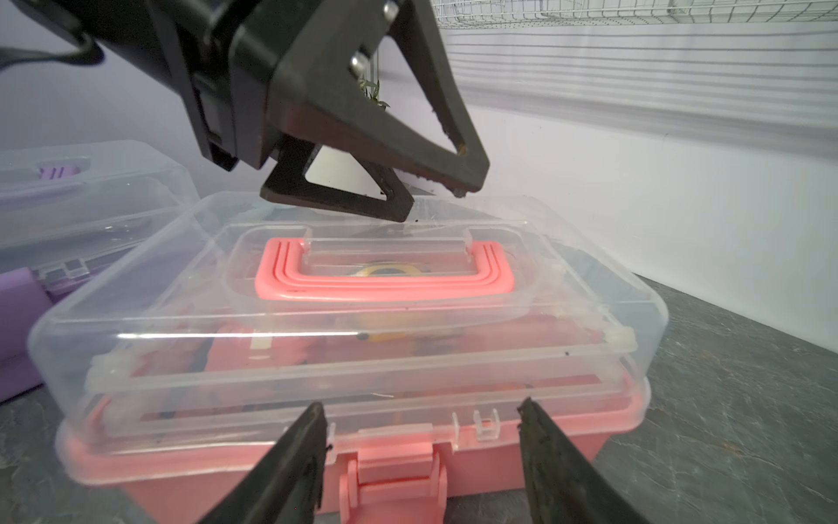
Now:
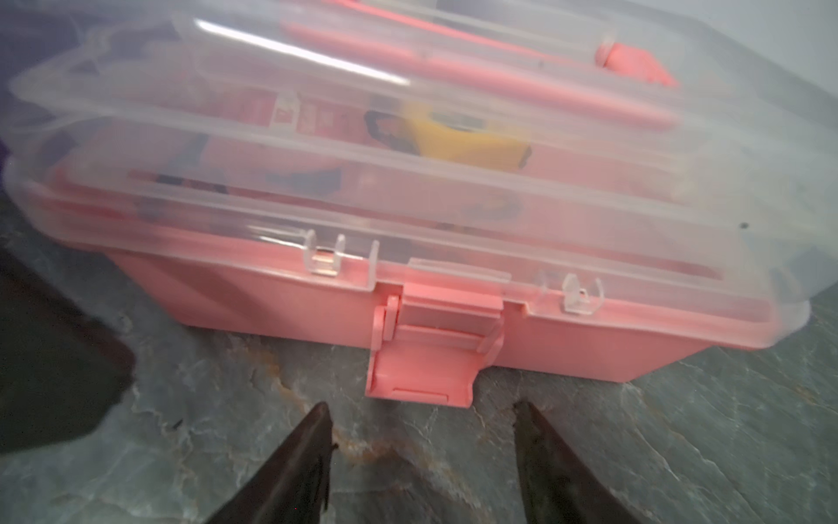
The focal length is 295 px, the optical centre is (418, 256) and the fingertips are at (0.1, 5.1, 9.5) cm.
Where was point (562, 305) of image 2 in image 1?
[476, 436]
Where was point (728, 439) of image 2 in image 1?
[672, 511]
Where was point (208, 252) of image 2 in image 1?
[210, 464]
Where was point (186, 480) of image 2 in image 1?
out of view
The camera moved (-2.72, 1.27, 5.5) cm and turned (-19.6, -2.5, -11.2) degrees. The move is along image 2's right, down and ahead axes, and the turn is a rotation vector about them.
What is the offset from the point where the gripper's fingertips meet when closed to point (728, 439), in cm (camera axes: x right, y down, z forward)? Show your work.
In image 1: (672, 511)
Lens distortion: small
Corrected for the turn = (672, 511) rotated by (19.6, 2.5, 11.2) degrees = (601, 410)
Parallax in x = 601 - 728 = -127 px
Pixels from centre = 601 - 418 = 183 px
Depth = (focal length * move right - pixels from centre * move ahead) / parallax = (295 * (-2.72) - 183 * 5.5) / (-127) = (-802.4 - 1006.5) / (-127) = -1808.9 / (-127) = 14.2 cm
Right of the camera ≈ 15.0 cm
Down from the camera ≈ 8.2 cm
Offset = (right, down, depth) - fingertips = (15.0, 8.2, 14.2) - (0.1, 5.1, 9.5) = (14.9, 3.1, 4.7) cm
Between the fingers? no
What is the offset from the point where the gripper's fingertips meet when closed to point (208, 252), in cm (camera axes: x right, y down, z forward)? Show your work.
In image 1: (210, 464)
Lens distortion: small, but non-square pixels can throw off triangulation
Depth by eye ≈ 7.9 cm
Right of the camera = (x - centre x) * depth / focal length = (208 - 418) * 7.9 / 295 = -5.6 cm
Down from the camera = (y - centre y) * depth / focal length = (252 - 256) * 7.9 / 295 = -0.1 cm
Offset = (right, down, depth) - fingertips = (-5.6, -0.1, 7.9) - (0.1, 5.1, 9.5) = (-5.7, -5.2, -1.6) cm
Between the fingers? no
